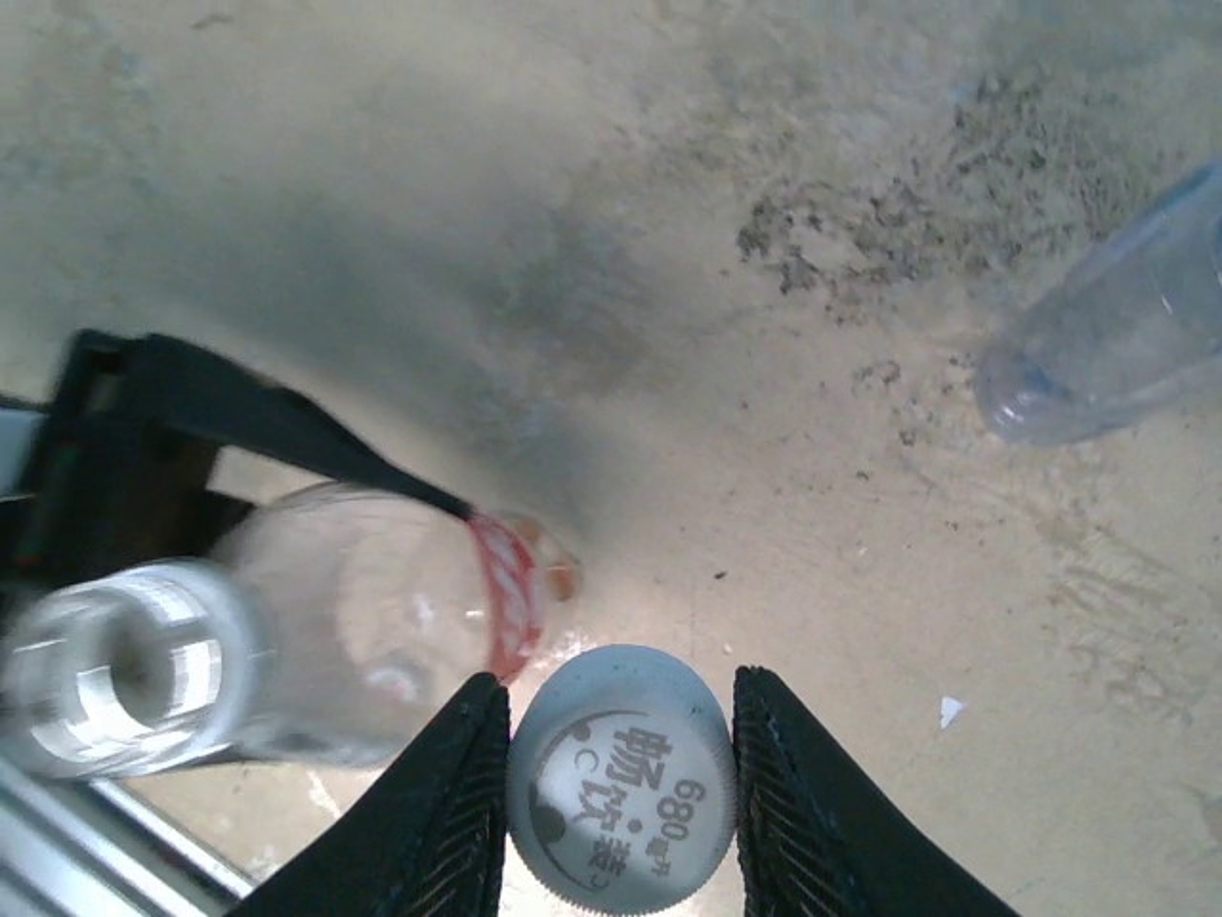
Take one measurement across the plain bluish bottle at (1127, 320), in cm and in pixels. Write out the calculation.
Physical size ≈ 5.1 cm
Opposite edges: (1079, 260), (1186, 394)
Size in the image = √((1186 - 1079)² + (394 - 260)²) = 171 px
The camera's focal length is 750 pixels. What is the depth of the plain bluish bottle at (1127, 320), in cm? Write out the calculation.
Distance from the camera = focal length × physical size / size in the image = 750 × 5.1 / 171 = 22.4 cm
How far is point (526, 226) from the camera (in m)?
0.376
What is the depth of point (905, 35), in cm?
36.1
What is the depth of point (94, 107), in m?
0.421
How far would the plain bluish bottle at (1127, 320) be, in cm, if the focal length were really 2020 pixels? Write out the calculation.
Distance from the camera = focal length × physical size / size in the image = 2020 × 5.1 / 171 = 60.2 cm
